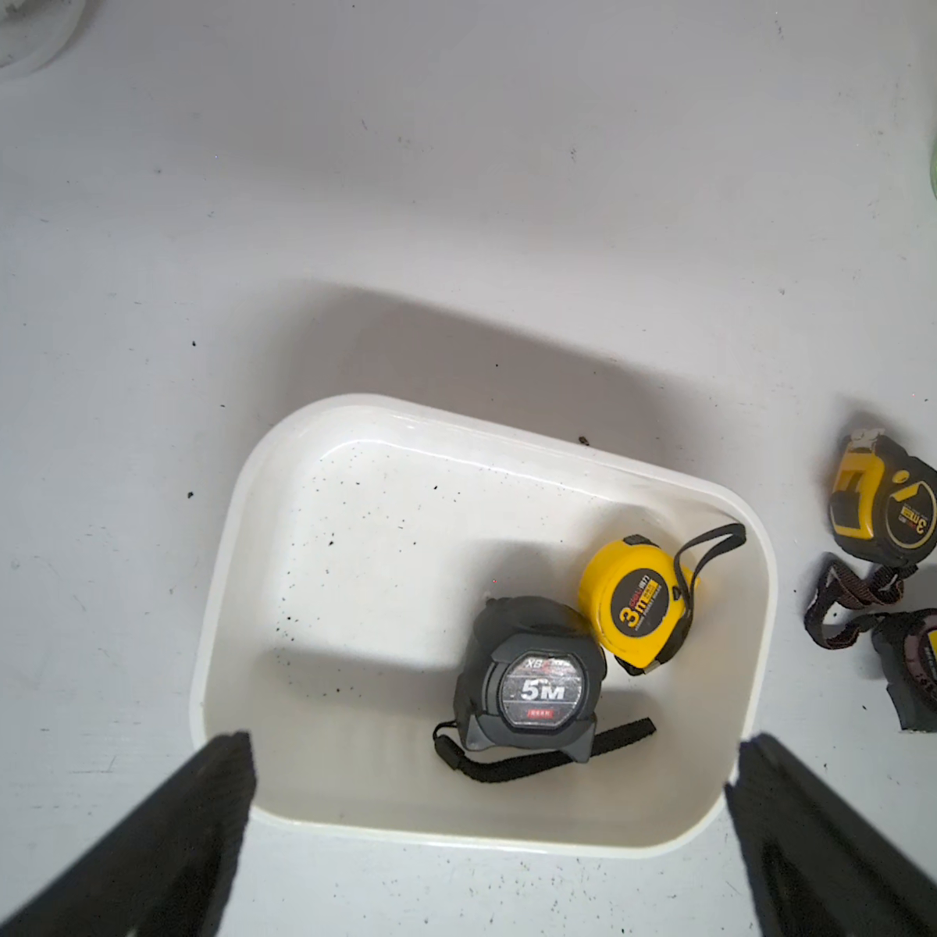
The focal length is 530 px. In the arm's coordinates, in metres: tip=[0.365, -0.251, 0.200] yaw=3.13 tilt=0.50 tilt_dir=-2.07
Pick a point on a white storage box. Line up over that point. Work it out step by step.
White storage box: pixel (401, 512)
Going straight down, the gripper lands at: (407, 549)
Gap right in the image ~ -0.003 m
Gap up in the image ~ 0.018 m
Image right, in the arm's axes = (cos(yaw), sin(yaw)) = (cos(3.13), sin(3.13)) = (-1.000, 0.012)
Image up, in the arm's axes = (-sin(yaw), cos(yaw)) = (-0.012, -1.000)
Move = gap right * image right + gap up * image up = -0.003 * (-1.000, 0.012) + 0.018 * (-0.012, -1.000) = (0.003, -0.018) m
Target = tip + move = (0.365, -0.251) + (0.003, -0.018) = (0.368, -0.269) m
Length of the move = sqrt(0.003**2 + (-0.018)**2) = 0.018 m
Lined up before moving (within 0.02 m)? 0.018 < 0.02, so yes
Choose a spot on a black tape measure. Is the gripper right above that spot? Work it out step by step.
Black tape measure: pixel (536, 661)
Going straight down, the gripper lands at: (407, 549)
Gap right in the image ~ 0.056 m
Gap up in the image ~ -0.044 m
Image right, in the arm's axes = (cos(yaw), sin(yaw)) = (cos(3.13), sin(3.13)) = (-1.000, 0.012)
Image up, in the arm's axes = (-sin(yaw), cos(yaw)) = (-0.012, -1.000)
Move = gap right * image right + gap up * image up = 0.056 * (-1.000, 0.012) + (-0.044) * (-0.012, -1.000) = (-0.055, 0.045) m
Target = tip + move = (0.365, -0.251) + (-0.055, 0.045) = (0.310, -0.206) m
Length of the move = sqrt((-0.055)**2 + 0.045**2) = 0.071 m
Lined up (within 0.02 m)? 0.071 >= 0.02, so no
